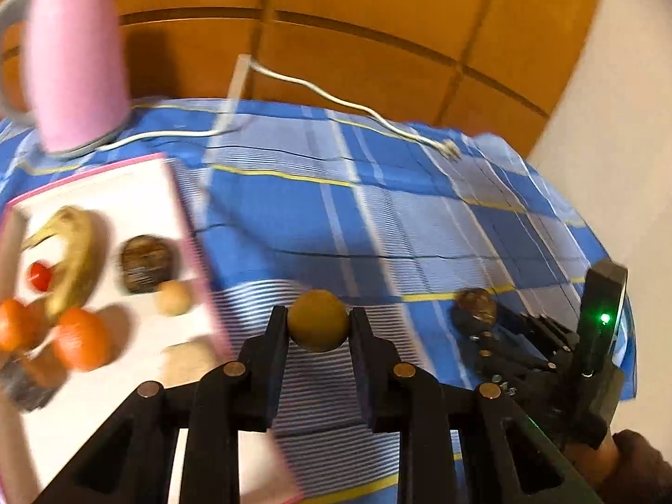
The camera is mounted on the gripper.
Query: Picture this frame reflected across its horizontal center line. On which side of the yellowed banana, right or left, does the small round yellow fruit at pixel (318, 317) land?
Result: right
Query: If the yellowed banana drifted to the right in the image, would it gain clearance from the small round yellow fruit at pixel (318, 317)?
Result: no
